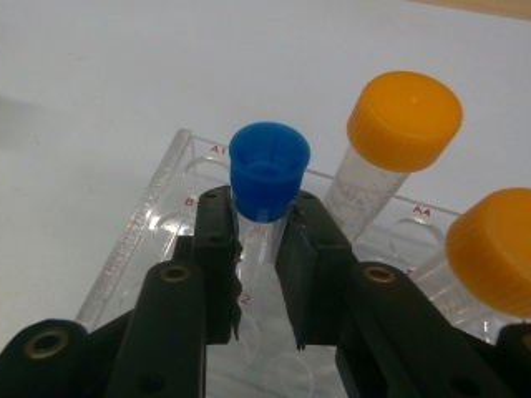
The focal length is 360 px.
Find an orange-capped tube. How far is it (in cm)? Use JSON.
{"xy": [405, 120], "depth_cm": 7.3}
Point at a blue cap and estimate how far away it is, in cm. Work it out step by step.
Location: (271, 153)
Endpoints: (231, 172), (302, 172)
Apparent span = 302 - 231 = 71 px
Physical span ≈ 1.3 cm
Depth = focal length * physical span / apparent span = 360 * 1.3 / 71 = 6.6 cm
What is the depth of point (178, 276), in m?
0.072
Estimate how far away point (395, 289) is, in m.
0.065
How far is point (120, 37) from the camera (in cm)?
27.3
